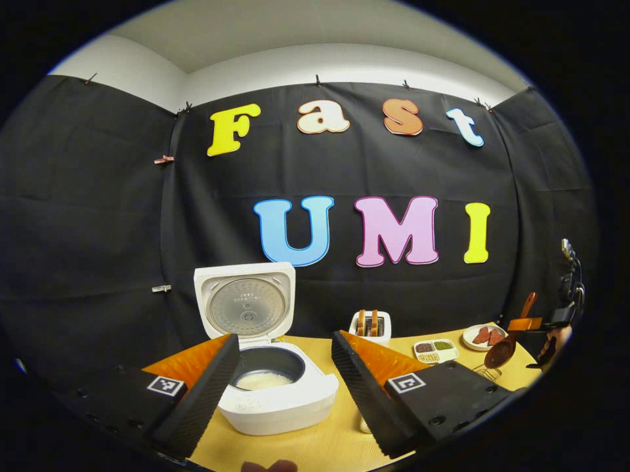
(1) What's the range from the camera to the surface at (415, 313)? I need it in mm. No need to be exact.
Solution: 741 millimetres
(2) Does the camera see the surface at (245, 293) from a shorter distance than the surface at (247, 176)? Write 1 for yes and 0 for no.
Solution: 1
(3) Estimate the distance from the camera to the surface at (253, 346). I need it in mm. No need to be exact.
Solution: 457 millimetres
